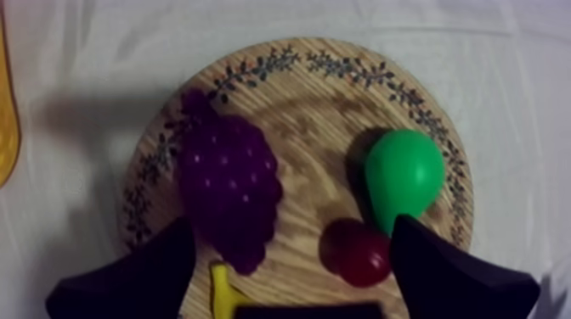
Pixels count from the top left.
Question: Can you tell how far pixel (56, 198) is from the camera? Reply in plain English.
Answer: In camera coordinates, pixel (56, 198) has a depth of 22 centimeters.

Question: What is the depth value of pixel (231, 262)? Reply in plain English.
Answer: From the viewpoint of this photo, pixel (231, 262) is 23 centimeters away.

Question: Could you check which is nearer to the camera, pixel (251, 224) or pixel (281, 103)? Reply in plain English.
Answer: In the depth comparison of pixel (251, 224) and pixel (281, 103), the closer one is pixel (251, 224).

